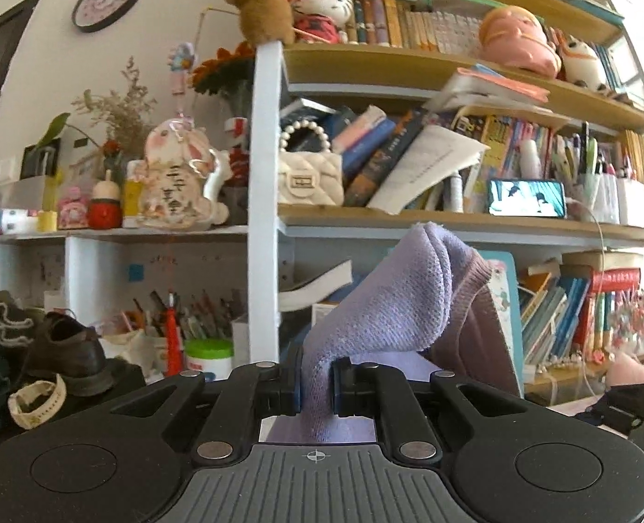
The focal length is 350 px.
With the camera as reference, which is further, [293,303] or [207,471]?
[293,303]

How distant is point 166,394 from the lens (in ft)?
0.265

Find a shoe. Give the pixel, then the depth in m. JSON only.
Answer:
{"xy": [66, 353], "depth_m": 0.373}

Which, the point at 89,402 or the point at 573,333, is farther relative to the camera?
the point at 573,333

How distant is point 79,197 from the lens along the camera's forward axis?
1.821 feet

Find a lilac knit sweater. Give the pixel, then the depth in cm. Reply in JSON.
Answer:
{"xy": [391, 302], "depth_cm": 12.5}

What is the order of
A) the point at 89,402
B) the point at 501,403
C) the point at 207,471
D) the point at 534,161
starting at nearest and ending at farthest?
the point at 207,471
the point at 501,403
the point at 89,402
the point at 534,161

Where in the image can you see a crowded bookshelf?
(410, 218)

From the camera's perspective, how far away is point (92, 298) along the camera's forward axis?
628 mm

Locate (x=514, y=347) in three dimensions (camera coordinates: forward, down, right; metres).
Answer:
(0.502, 0.142, 0.318)

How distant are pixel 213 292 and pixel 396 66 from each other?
0.607 metres

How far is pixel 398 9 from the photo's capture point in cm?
60.8

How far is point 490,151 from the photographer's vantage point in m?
0.584

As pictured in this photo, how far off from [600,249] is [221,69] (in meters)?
0.901

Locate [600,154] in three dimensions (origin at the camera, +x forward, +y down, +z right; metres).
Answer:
(0.501, -0.213, 0.551)

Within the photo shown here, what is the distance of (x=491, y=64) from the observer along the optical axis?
1.657 feet

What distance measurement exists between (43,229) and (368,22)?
32.05 inches

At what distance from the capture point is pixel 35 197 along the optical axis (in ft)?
2.368

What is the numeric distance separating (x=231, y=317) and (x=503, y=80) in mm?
688

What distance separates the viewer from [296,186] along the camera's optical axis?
510 mm
